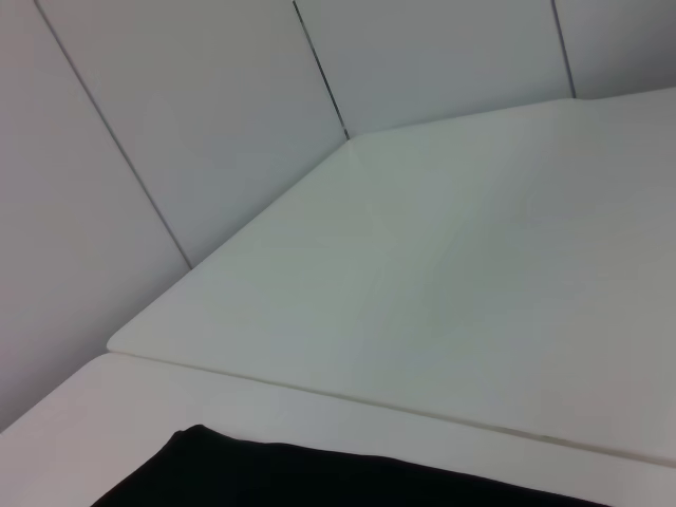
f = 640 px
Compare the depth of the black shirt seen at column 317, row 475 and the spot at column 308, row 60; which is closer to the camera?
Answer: black shirt seen at column 317, row 475
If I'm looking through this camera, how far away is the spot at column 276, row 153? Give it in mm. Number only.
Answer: 1035
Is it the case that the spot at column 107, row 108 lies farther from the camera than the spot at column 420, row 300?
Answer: yes
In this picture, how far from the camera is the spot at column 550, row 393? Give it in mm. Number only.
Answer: 439
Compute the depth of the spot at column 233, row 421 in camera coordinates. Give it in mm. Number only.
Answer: 556
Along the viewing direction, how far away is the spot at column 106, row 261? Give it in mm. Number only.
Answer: 848
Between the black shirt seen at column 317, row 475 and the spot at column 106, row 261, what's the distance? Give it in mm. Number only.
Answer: 510
